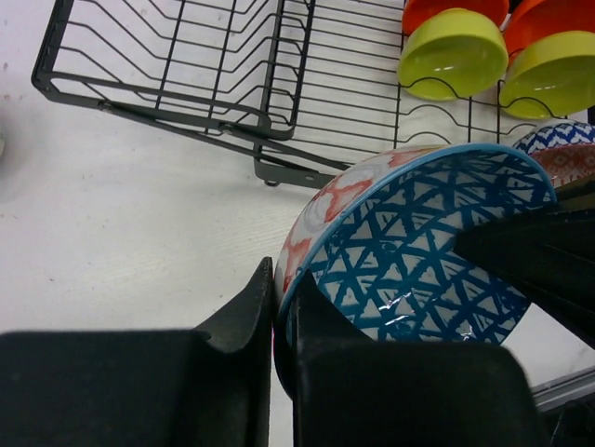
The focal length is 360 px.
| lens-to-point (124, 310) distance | 15 in |
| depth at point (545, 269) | 5 in |
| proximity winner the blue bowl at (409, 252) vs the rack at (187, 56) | the blue bowl |
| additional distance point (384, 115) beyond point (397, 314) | 11 in |
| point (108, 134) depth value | 16 in |
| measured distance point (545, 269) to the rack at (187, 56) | 17 in |
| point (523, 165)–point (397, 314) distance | 3 in |
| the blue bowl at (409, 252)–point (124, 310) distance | 12 in |
